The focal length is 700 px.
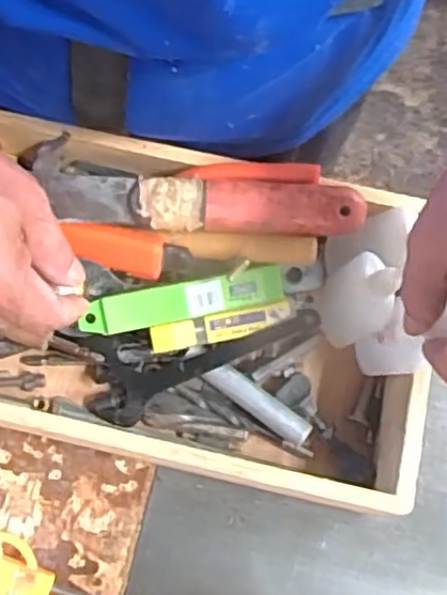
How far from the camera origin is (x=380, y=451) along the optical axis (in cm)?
45.5

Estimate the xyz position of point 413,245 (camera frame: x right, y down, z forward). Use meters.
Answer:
(0.094, -0.026, 0.365)

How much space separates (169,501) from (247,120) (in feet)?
0.818

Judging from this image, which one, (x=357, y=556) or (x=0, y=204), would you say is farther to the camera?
(x=357, y=556)

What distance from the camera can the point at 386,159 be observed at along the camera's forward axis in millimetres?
1523

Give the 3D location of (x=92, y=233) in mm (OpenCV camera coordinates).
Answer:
(-84, -41, 441)

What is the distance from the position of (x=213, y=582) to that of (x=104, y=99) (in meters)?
0.307

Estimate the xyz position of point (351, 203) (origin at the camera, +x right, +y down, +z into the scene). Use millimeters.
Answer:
(78, -58, 442)

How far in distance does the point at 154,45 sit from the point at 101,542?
310 millimetres

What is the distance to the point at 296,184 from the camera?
44.1cm

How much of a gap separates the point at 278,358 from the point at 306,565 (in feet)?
0.444

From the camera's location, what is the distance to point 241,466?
40.7 cm

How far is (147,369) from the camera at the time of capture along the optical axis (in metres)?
0.470

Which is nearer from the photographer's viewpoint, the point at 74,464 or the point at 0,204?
the point at 0,204

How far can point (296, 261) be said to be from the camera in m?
0.450

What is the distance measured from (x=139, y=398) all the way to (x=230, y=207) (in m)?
0.134

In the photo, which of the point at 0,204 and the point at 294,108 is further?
the point at 294,108

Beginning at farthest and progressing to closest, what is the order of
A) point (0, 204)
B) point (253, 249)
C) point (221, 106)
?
point (253, 249)
point (221, 106)
point (0, 204)

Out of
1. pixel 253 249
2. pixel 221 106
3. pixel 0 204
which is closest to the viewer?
pixel 0 204

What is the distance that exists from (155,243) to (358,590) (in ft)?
0.849

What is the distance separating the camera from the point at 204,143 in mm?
464

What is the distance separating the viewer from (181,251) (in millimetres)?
442

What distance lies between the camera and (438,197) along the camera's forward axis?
13.86 inches
